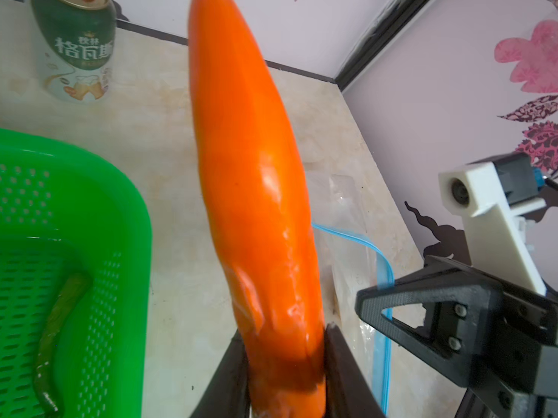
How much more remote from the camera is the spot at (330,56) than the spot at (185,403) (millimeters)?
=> 405 millimeters.
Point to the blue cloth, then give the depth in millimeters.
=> No blue cloth in this image.
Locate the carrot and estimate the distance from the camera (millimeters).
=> (251,179), 55 millimeters
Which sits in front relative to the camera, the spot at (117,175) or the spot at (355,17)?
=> The spot at (117,175).
